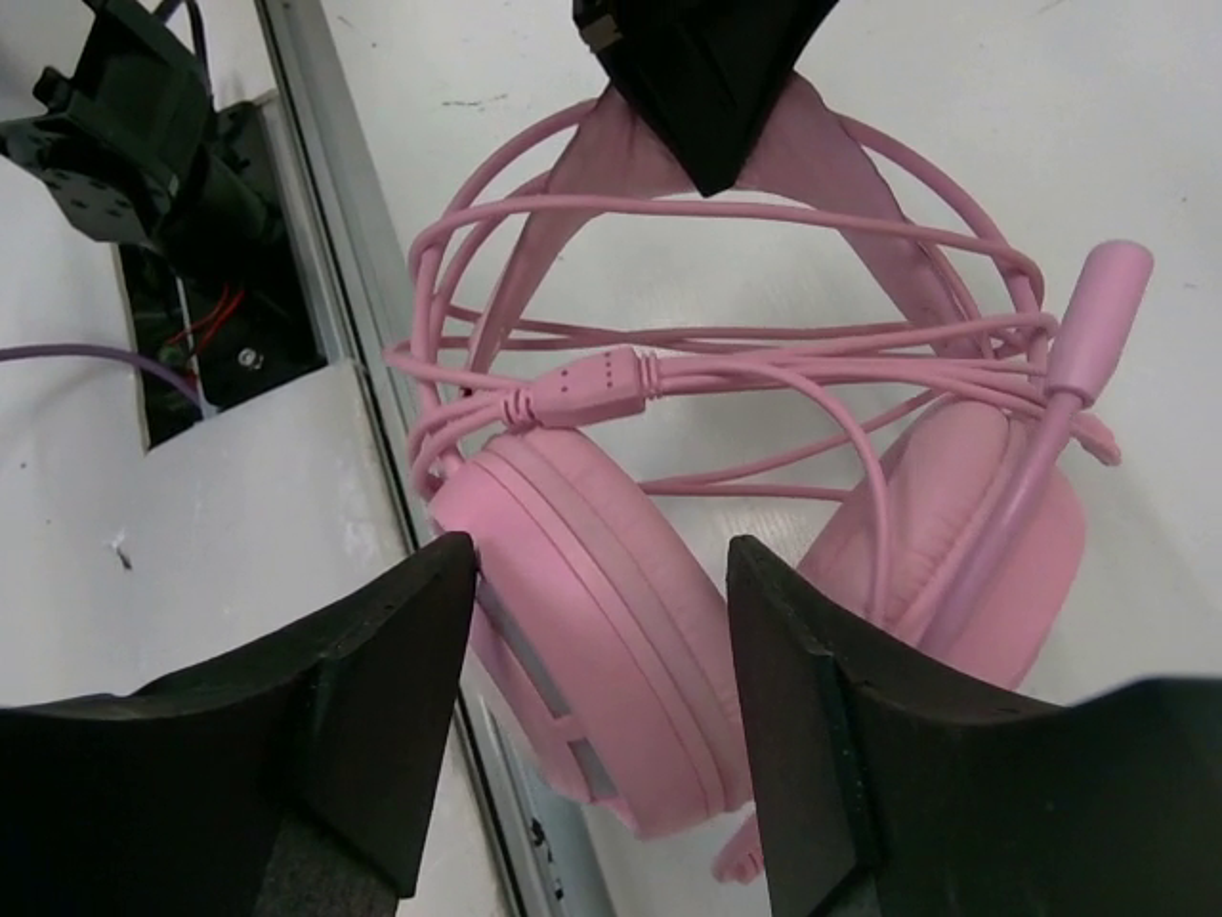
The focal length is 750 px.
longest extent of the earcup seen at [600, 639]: 3.6 in
